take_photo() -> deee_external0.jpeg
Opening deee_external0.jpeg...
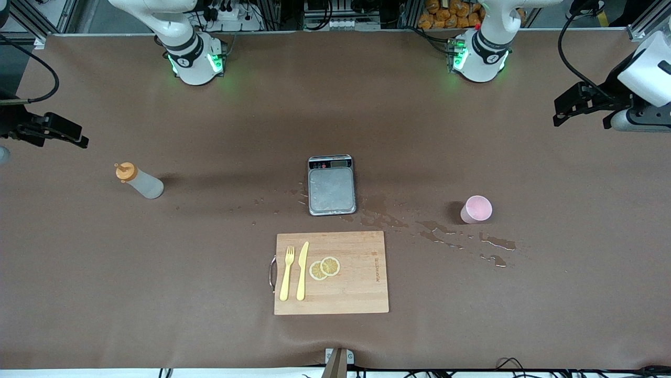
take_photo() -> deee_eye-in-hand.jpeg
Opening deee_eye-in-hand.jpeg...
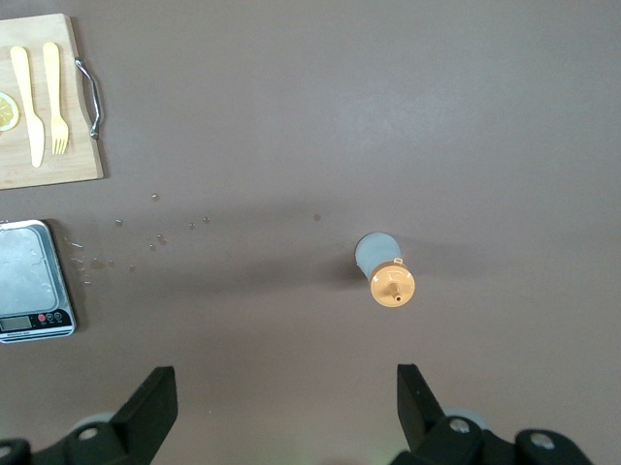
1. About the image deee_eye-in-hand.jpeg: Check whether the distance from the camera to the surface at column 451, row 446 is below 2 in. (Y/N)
N.
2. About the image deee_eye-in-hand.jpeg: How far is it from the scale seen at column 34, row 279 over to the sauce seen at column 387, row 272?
22.0 in.
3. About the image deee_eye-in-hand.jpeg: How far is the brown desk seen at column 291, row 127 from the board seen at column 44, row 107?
14.8 in.
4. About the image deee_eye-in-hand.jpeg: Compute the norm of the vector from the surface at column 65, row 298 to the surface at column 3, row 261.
4.2 in.
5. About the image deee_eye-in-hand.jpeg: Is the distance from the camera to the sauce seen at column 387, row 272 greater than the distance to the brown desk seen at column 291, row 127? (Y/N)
N.
